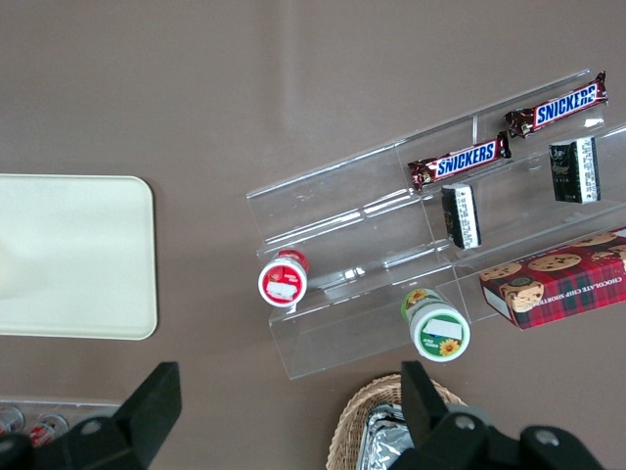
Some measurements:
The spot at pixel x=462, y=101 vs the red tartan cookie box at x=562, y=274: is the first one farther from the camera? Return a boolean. true
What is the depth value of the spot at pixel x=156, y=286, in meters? approx. 0.593 m
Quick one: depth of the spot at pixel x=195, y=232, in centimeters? approx. 57.9 cm
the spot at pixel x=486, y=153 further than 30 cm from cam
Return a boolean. true
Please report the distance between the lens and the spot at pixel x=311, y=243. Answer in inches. approx. 22.2 in
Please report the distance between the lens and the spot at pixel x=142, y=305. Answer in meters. approx. 0.599 m
